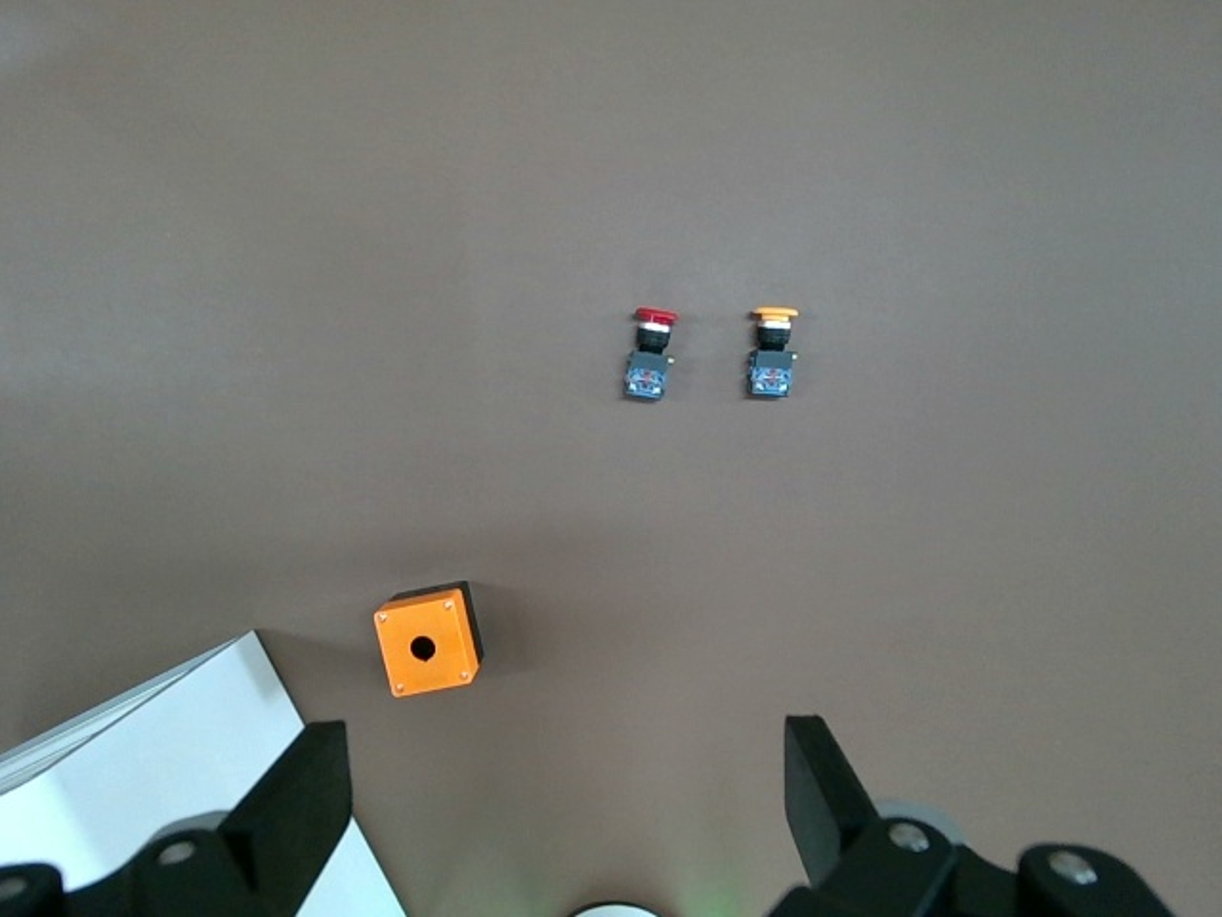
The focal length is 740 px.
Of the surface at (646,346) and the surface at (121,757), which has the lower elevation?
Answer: the surface at (646,346)
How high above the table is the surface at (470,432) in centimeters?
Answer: 0.0cm
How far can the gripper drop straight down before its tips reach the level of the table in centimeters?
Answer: 52.1cm
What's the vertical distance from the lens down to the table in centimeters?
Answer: 67.9cm
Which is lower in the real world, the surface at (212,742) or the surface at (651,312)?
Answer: the surface at (651,312)
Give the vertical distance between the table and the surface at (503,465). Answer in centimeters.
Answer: 0.0cm
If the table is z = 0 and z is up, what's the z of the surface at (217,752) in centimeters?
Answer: 13.6cm
